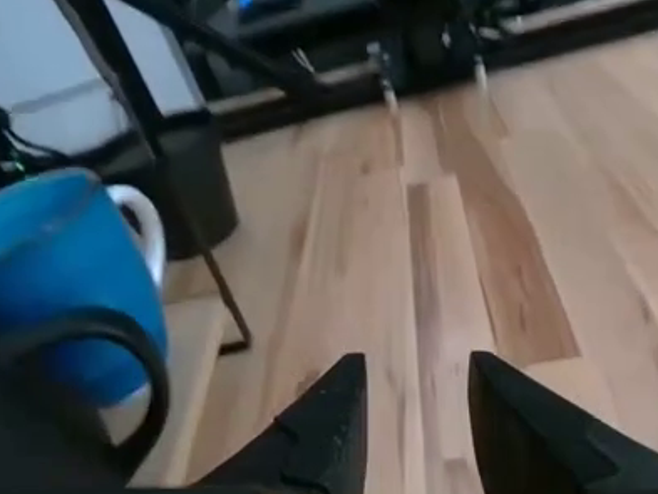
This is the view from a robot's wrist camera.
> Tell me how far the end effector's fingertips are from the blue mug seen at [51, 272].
The fingertips are 19 cm from the blue mug seen at [51, 272].
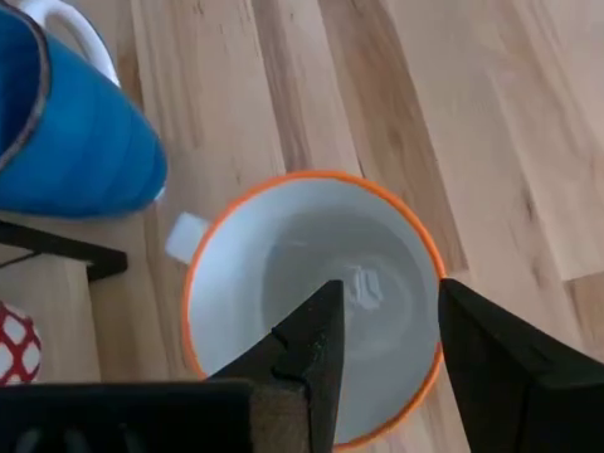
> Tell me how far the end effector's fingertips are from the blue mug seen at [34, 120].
The fingertips are 16 cm from the blue mug seen at [34, 120].
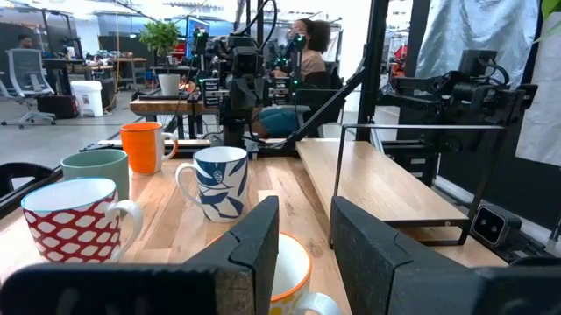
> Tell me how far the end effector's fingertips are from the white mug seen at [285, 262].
The fingertips are 13 cm from the white mug seen at [285, 262].
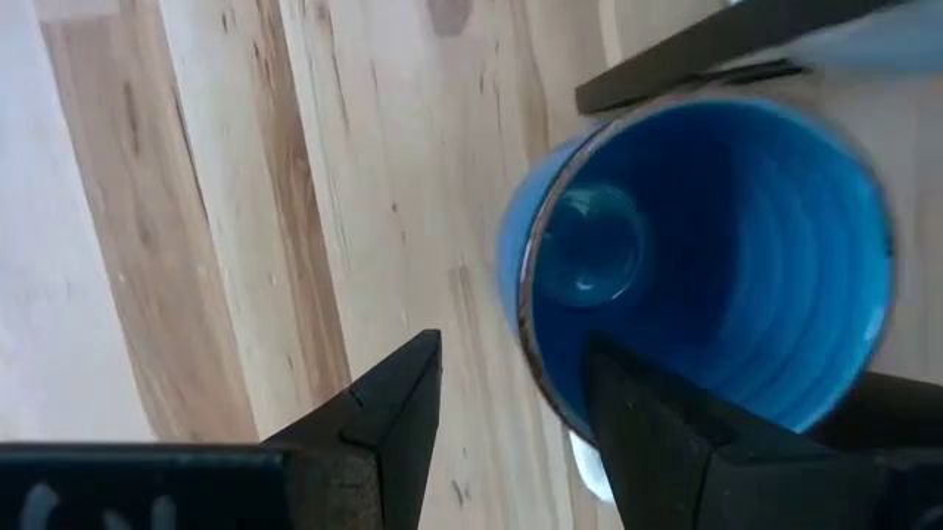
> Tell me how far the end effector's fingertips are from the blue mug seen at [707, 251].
The fingertips are 9 cm from the blue mug seen at [707, 251].
